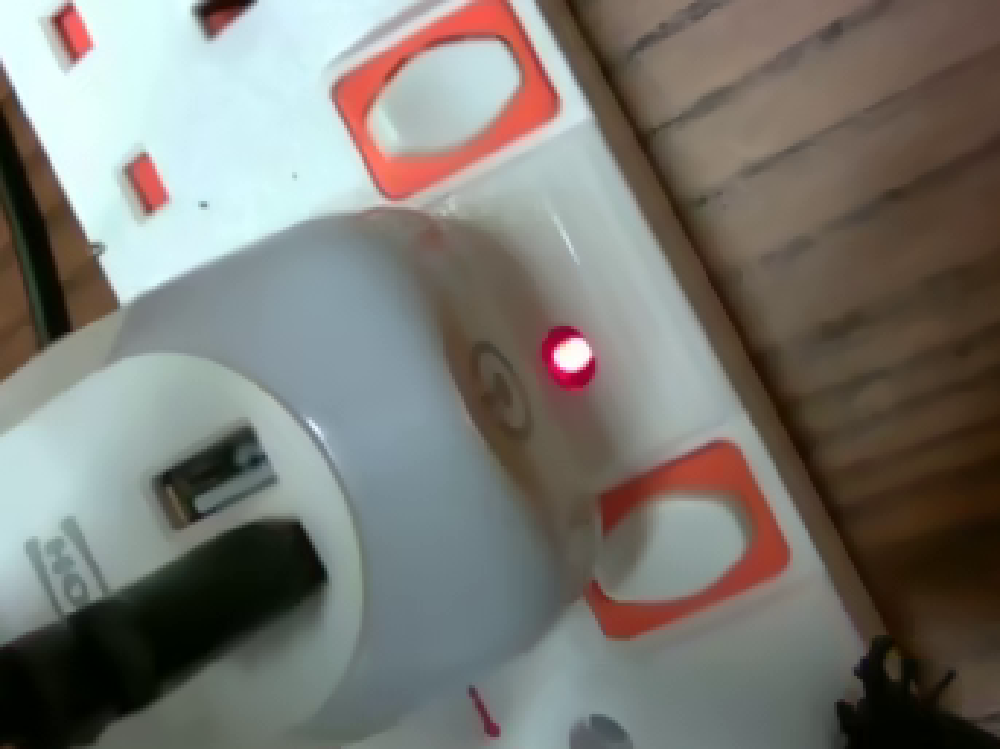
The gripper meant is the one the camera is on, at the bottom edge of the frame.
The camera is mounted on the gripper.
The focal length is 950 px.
the small red light at 567,348 distance along gripper axis (centimetres):
2
lateral and vertical end effector move to the small red light at 567,348 (centimetres; count right and down as positive):
[2, -3]
end effector centering move for the white adapter at 295,389 (centimetres; use signs: + is right and down):
[-1, -4]
